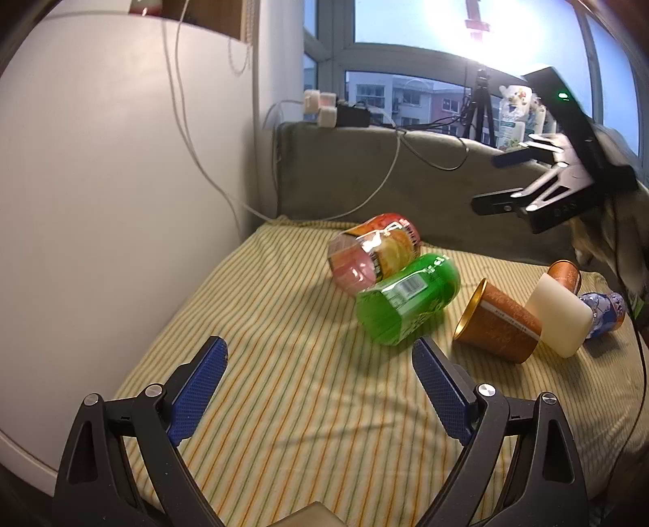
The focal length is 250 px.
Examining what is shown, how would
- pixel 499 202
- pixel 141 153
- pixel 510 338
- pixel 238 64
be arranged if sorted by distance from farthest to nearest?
pixel 238 64 → pixel 141 153 → pixel 510 338 → pixel 499 202

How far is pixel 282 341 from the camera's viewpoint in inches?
9.33

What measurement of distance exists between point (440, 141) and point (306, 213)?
0.306 m

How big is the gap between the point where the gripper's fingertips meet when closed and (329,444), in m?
0.095

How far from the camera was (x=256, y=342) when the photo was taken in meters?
0.234

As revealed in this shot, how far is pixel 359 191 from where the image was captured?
455mm

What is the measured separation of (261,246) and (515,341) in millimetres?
374

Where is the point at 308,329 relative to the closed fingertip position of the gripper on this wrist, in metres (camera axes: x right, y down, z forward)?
(-0.012, 0.027, 0.122)

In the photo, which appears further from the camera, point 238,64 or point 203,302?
point 238,64

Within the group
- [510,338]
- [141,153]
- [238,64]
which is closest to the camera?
[510,338]

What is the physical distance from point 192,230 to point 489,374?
425 millimetres

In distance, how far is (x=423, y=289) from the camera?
227 millimetres

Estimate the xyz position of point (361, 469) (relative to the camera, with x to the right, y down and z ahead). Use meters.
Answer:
(0.029, 0.140, 0.131)

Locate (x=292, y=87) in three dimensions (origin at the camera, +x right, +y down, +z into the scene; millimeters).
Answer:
(-75, -501, 552)

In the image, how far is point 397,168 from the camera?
412 millimetres

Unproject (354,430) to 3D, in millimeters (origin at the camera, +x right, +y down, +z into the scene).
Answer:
(26, 122, 159)

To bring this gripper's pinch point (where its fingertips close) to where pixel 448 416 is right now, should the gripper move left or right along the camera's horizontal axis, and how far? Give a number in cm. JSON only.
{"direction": "right", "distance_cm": 4.6}

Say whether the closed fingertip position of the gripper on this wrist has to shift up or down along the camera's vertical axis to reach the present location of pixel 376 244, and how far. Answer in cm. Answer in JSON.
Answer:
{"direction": "up", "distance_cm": 6.1}

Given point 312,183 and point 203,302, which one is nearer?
point 203,302

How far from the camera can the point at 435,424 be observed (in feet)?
0.511

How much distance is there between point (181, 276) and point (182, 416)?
0.311 metres

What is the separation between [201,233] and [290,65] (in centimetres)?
52.0

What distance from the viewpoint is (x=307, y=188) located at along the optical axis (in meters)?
0.482

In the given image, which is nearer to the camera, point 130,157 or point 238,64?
point 130,157

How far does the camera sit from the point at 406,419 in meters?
0.164

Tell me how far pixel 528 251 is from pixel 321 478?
0.564 m

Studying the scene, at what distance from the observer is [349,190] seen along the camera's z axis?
1.509ft
